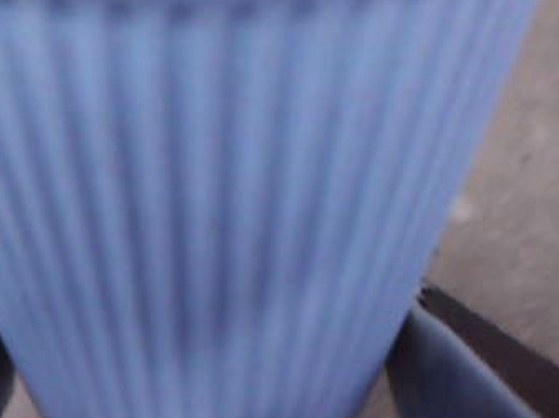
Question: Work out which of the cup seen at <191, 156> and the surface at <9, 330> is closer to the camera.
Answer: the cup seen at <191, 156>

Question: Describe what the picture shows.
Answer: A blurry close-up of a blue, ridged, tapering object fills most of the view, with part of a gripper at the lower right and a grayish-brown surface behind.

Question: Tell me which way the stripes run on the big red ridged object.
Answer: It's blue, not red; its ridges run roughly vertically.

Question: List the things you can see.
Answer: A ridged blue object that looks like a cup, part of a dark and bluish gripper, and a grayish-brown surface.

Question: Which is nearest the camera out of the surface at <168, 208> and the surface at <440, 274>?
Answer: the surface at <168, 208>

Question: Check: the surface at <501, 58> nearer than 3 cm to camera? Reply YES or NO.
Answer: NO

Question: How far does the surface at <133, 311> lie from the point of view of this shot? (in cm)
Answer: approx. 7.2 cm

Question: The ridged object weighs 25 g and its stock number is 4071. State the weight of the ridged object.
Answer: The ridged object weighs 25 g.

